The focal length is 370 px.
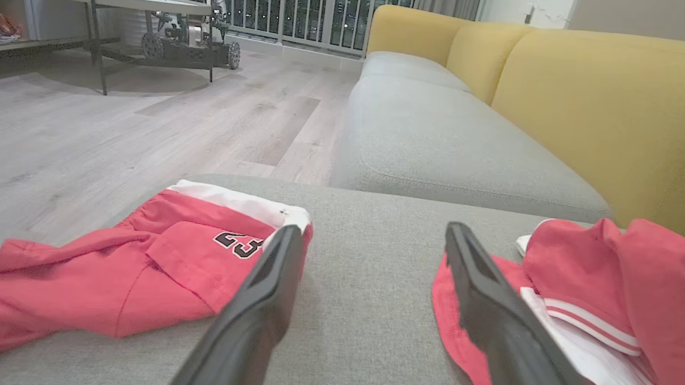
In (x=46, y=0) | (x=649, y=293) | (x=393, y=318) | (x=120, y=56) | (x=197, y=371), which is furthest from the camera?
(x=120, y=56)

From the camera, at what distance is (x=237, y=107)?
6.795 ft

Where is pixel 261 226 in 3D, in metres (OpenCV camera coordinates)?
(-0.069, 0.030, 0.321)

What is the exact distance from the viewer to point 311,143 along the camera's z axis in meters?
1.750

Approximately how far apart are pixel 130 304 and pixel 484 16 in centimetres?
354.7

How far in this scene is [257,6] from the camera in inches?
153.89

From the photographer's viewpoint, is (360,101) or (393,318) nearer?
(393,318)

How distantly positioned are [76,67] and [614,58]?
2.739 meters

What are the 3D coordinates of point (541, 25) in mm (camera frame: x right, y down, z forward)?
(1130, -956, 2001)

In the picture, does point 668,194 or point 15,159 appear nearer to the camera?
point 668,194

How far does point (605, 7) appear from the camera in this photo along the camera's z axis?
1440mm

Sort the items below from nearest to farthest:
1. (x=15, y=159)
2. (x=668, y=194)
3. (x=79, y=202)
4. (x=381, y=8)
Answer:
1. (x=668, y=194)
2. (x=79, y=202)
3. (x=15, y=159)
4. (x=381, y=8)

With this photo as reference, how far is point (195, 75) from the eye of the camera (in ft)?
8.544

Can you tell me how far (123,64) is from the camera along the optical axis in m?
2.509

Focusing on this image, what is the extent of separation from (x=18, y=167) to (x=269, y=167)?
76.4cm

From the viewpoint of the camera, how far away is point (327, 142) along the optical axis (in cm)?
178.6

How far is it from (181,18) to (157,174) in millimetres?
2095

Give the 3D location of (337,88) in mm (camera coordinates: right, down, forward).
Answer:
(-34, -850, 3013)

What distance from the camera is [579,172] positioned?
892 millimetres

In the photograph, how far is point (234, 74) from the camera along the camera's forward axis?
2.826 meters

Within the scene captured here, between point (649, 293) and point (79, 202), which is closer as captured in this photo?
point (649, 293)

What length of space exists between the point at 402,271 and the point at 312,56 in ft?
12.616

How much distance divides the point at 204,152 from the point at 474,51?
157.8 cm
